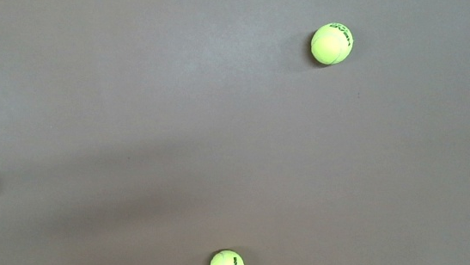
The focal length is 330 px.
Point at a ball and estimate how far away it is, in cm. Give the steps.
Position in the image: (333, 39)
Endpoints: (311, 43), (352, 43)
Span in the image = 352 − 311 = 41 px
True span ≈ 6.7 cm
Distance = focal length × true span ÷ span in the image = 330 × 6.7 ÷ 41 = 53.9 cm
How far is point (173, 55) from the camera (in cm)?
59.4
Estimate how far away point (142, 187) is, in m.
0.648
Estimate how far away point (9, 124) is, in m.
0.612
